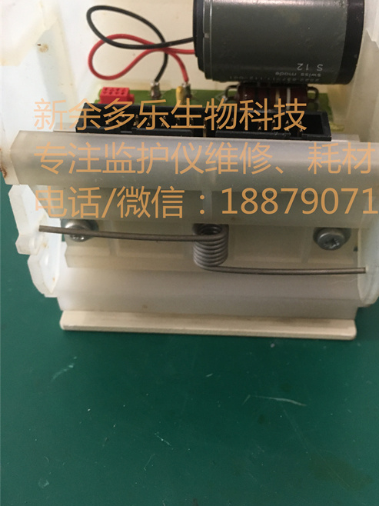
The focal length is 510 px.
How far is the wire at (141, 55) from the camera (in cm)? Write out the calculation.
Edges: (90, 50), (193, 55)
Actual size ~ 2.2 cm
Apparent size = sqrt((193 - 90)**2 + (55 - 50)**2) = 103 px
Distance = focal length * actual size / apparent size = 510 * 2.2 / 103 = 10.9 cm
